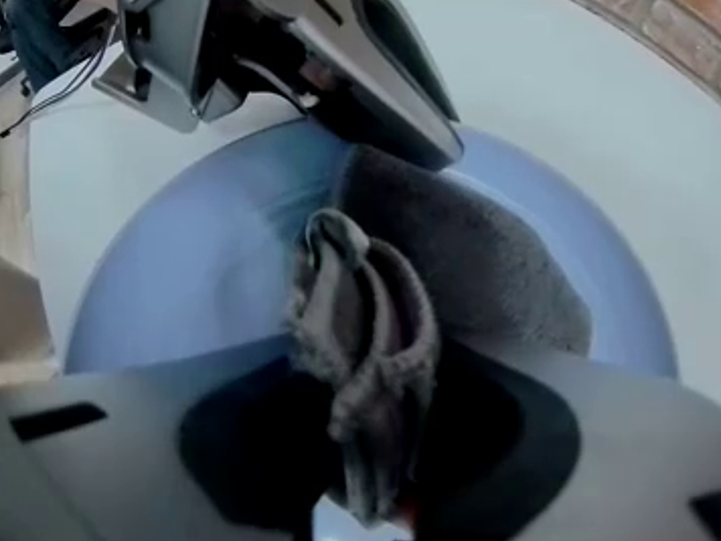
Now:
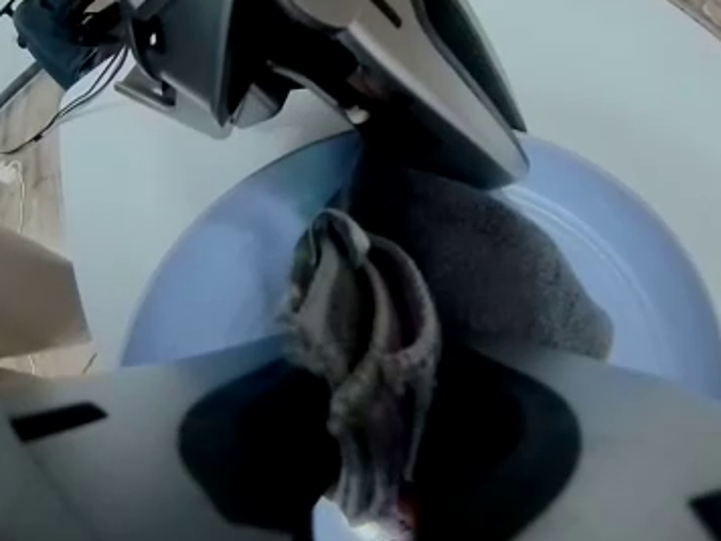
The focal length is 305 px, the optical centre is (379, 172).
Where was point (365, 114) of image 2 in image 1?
[315, 99]
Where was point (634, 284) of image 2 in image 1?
[569, 258]
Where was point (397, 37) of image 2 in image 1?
[340, 33]
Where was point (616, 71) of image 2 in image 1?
[554, 82]
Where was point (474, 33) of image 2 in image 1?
[411, 37]
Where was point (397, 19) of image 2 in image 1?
[340, 18]
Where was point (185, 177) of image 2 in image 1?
[149, 169]
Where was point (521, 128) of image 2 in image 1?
[455, 118]
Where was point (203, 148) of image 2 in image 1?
[168, 144]
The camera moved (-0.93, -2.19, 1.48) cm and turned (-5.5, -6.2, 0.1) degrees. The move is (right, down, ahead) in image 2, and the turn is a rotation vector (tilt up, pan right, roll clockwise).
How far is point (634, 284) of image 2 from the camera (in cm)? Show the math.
Match in image 1: (569, 258)
Lens distortion: too large to triangulate
Depth ≈ 11.3 cm
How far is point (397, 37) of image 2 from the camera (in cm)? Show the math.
Match in image 1: (340, 33)
Lens distortion: too large to triangulate
Depth ≈ 7.3 cm
